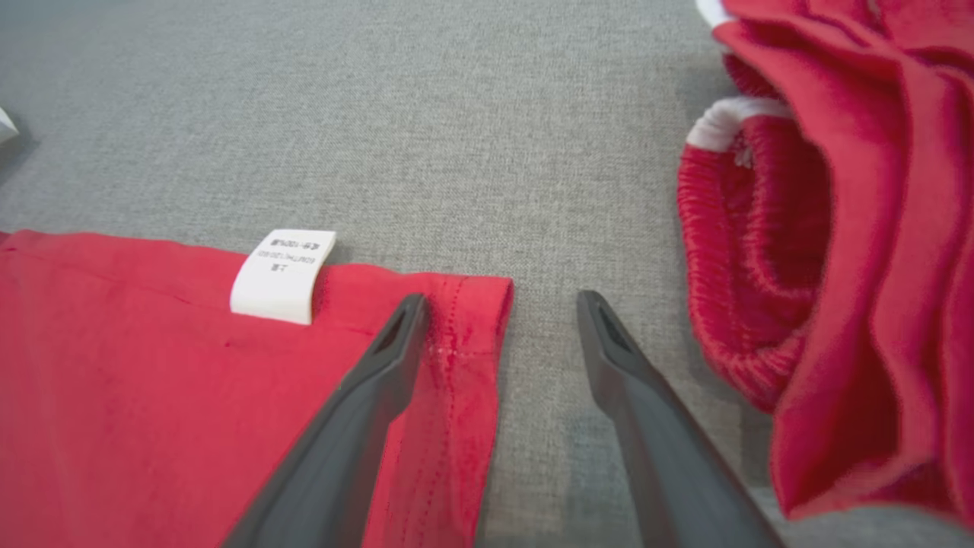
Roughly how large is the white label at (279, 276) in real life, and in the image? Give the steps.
Actual size ≈ 2.9 cm
Opposite edges: (267, 318), (294, 229)
Size in the image = √((294 − 267)² + (318 − 229)²) = 93 px
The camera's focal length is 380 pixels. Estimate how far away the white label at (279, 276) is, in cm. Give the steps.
Depth = focal length × actual size ÷ size in the image = 380 × 2.9 ÷ 93 = 11.8 cm
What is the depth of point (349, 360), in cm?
10.7
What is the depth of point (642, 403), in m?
0.07
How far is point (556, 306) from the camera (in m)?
0.11
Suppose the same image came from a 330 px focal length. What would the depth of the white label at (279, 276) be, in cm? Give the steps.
Depth = focal length × actual size ÷ size in the image = 330 × 2.9 ÷ 93 = 10.3 cm
